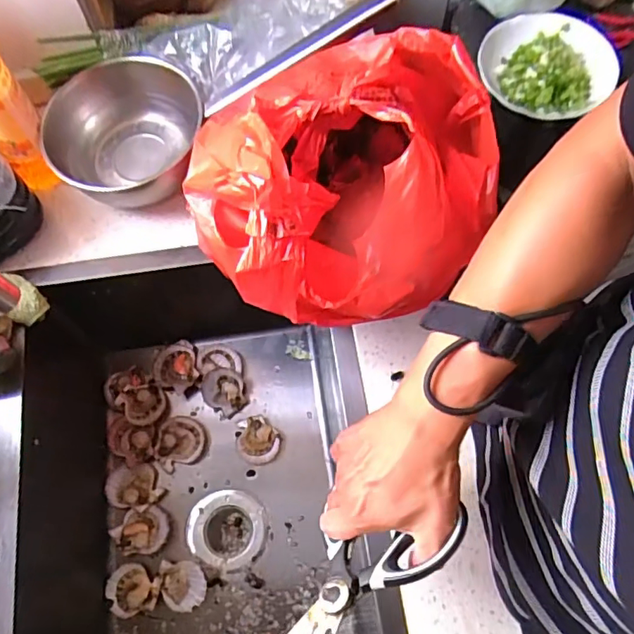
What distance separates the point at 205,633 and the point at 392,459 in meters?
0.47

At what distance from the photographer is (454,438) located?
344 millimetres

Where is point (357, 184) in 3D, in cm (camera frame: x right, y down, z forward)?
(4.1, -13.5, 55.4)

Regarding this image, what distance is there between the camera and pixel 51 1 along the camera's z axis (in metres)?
0.62

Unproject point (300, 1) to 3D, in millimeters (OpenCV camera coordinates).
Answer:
(-22, -374, 658)

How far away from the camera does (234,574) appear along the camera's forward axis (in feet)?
2.20

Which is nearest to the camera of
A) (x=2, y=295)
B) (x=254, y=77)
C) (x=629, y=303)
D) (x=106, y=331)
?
(x=2, y=295)

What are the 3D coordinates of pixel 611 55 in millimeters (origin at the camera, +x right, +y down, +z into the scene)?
(423, -371, 797)

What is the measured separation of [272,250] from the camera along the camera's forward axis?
0.37 m

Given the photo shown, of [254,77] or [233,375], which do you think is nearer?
[254,77]

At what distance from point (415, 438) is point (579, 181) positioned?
189mm

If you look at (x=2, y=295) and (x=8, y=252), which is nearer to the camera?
(x=2, y=295)

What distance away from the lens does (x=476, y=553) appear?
0.49 meters

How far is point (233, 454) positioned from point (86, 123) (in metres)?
0.47

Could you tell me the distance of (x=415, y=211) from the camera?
0.40 metres

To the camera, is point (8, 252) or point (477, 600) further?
point (8, 252)

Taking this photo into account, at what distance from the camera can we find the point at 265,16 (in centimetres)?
65.3

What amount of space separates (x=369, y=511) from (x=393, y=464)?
0.138ft

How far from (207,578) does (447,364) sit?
0.51 meters

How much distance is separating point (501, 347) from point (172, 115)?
532 millimetres

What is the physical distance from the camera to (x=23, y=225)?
0.61 m

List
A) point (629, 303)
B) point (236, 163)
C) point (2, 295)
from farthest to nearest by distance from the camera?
1. point (236, 163)
2. point (629, 303)
3. point (2, 295)

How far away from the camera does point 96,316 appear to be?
68.8cm
